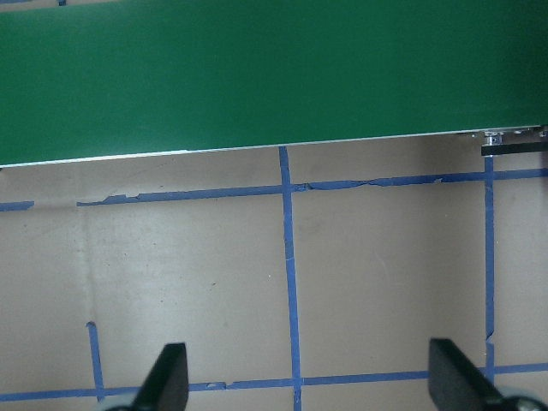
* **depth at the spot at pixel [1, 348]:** 48.6 centimeters
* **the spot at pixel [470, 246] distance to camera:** 47.2 centimeters
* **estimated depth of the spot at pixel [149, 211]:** 47.0 centimeters
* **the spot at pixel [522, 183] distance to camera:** 46.4 centimeters
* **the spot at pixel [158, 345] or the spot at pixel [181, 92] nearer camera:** The spot at pixel [181, 92]
